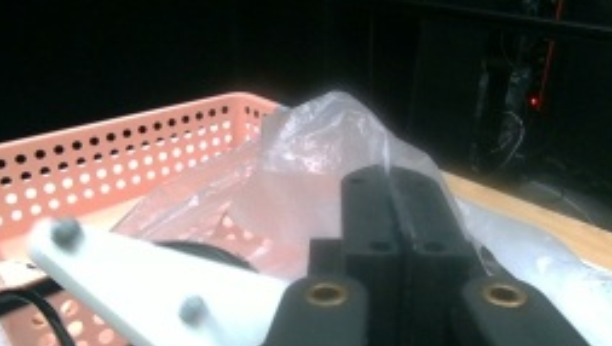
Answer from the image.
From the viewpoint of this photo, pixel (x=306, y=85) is 1.63 m away.
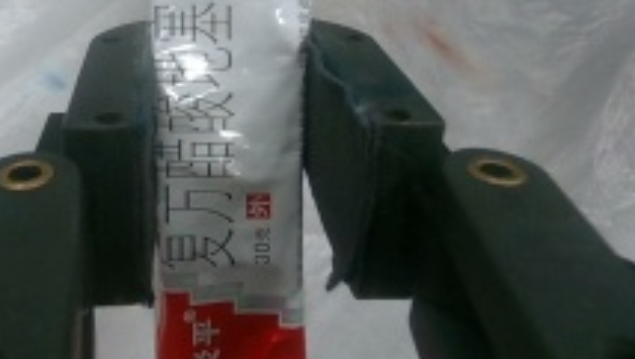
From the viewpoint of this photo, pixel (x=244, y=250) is 0.10 m away.
